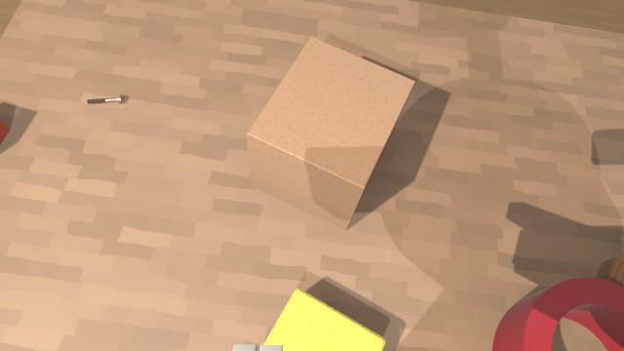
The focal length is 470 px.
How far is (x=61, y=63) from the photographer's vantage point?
1.403 feet

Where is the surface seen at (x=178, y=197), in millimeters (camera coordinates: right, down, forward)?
(-107, 18, 379)

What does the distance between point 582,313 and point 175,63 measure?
39.5 centimetres

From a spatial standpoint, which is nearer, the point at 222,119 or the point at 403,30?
the point at 222,119

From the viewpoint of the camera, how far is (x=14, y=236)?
35.3 cm

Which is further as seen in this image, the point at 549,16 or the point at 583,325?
the point at 549,16

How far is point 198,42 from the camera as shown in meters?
0.453

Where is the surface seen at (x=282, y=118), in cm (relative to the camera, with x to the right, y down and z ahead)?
(-2.1, -3.9, 32.6)

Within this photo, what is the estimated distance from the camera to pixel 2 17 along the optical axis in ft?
4.986

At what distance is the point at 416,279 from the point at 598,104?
268 mm

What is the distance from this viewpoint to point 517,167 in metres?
0.421

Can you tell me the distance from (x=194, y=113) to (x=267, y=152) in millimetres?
122

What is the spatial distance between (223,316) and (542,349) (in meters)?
0.216

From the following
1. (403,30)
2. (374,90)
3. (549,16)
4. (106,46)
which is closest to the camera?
(374,90)

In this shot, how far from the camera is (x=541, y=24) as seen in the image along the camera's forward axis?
1.659 feet

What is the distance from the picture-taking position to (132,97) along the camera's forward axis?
0.418m

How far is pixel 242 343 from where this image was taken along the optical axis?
0.334 metres
